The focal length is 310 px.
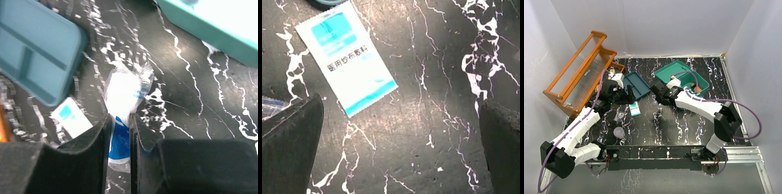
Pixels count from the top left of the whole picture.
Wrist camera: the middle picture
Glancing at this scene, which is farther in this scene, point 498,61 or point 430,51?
point 498,61

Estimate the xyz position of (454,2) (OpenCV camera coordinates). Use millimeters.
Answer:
(71, -106, 334)

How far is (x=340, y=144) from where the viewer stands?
31.5cm

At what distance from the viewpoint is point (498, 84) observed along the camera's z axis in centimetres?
36.2

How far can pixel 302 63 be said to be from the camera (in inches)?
11.62

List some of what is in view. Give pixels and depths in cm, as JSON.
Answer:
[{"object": "white-and-teal packet", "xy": [346, 60], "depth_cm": 30.4}]

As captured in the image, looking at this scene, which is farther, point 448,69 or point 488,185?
point 488,185

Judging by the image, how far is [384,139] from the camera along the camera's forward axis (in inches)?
12.91

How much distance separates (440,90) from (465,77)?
0.035 metres

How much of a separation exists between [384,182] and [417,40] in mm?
154

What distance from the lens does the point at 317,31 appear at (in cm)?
29.2

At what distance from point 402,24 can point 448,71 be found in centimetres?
7.4

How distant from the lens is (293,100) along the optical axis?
297 mm

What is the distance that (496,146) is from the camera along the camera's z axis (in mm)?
121

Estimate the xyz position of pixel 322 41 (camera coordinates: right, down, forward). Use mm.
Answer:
(-65, -54, 294)

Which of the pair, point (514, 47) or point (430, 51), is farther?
point (514, 47)

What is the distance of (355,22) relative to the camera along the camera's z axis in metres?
0.303

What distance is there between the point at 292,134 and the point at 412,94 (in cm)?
22.5
